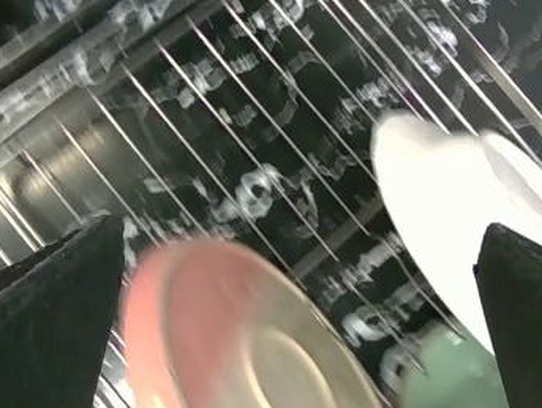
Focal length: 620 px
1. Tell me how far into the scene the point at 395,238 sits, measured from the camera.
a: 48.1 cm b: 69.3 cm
a
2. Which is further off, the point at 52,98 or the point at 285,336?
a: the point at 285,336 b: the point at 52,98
b
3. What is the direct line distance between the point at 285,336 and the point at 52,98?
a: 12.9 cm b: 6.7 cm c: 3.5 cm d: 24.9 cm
d
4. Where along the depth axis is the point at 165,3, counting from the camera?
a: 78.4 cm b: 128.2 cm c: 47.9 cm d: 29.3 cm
c
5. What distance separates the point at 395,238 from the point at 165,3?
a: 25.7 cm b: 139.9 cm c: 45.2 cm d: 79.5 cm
a
